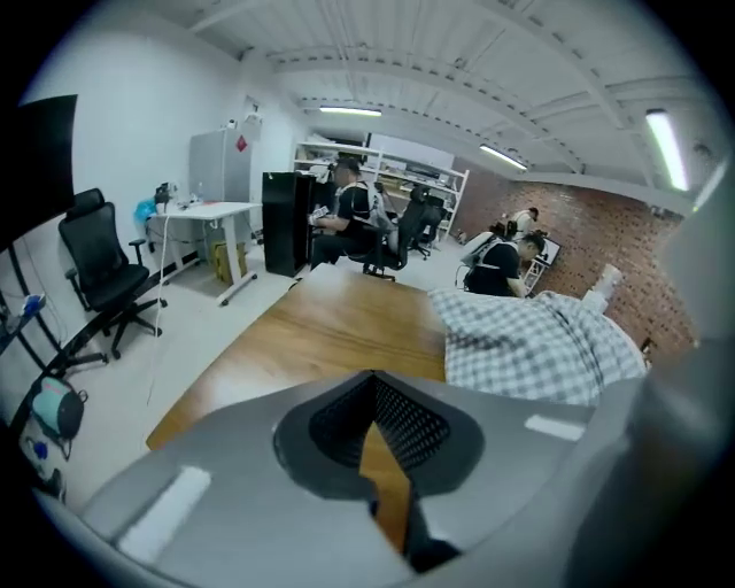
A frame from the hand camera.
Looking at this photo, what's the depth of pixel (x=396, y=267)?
Approximately 156.5 centimeters

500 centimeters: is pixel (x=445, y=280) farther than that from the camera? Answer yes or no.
No

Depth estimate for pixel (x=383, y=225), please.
Approximately 134.1 centimeters

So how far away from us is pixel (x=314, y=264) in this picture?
Approximately 142.2 centimeters

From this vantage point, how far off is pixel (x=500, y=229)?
Approximately 306.9 centimeters

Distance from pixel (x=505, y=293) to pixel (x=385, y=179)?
Approximately 300.1 centimeters

